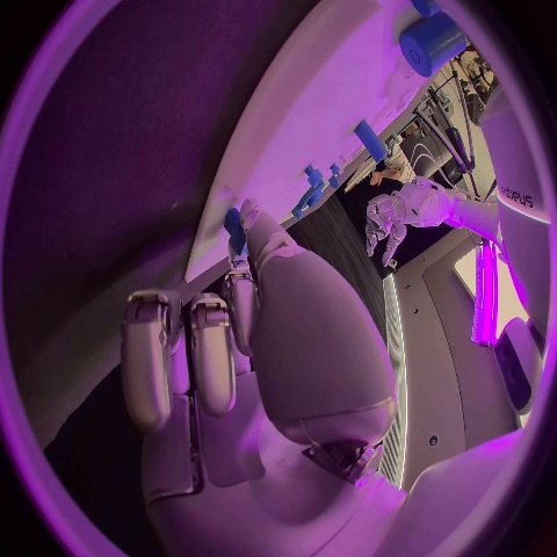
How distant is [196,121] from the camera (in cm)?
4.6

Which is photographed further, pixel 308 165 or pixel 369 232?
pixel 369 232

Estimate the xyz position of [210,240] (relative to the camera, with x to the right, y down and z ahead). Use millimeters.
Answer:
(-58, -28, 136)

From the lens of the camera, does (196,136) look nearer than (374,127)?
Yes

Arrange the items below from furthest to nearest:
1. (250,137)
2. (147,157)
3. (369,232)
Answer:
(369,232), (250,137), (147,157)

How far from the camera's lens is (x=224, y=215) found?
0.385 ft

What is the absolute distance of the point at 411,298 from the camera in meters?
1.761

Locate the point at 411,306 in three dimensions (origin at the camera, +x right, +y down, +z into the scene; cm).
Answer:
(193.4, 32.0, 168.2)

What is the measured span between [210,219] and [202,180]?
3.2 cm

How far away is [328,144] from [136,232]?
0.521 feet

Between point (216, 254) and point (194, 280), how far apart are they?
0.044 meters

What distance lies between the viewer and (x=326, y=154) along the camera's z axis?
142 mm

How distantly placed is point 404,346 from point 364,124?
214.3 centimetres

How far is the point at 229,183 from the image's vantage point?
8.5 centimetres

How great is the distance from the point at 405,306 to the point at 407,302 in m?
0.078

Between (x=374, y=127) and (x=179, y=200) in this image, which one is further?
(x=374, y=127)

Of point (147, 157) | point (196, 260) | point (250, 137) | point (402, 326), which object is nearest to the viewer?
point (147, 157)

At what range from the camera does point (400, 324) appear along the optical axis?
5.512ft

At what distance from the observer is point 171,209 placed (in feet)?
0.240

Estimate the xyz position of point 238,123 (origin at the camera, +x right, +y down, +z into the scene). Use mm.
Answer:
(-17, -61, 62)

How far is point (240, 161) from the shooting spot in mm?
74

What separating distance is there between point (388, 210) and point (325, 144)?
30.8 centimetres

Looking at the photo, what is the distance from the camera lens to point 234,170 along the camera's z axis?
7.8cm
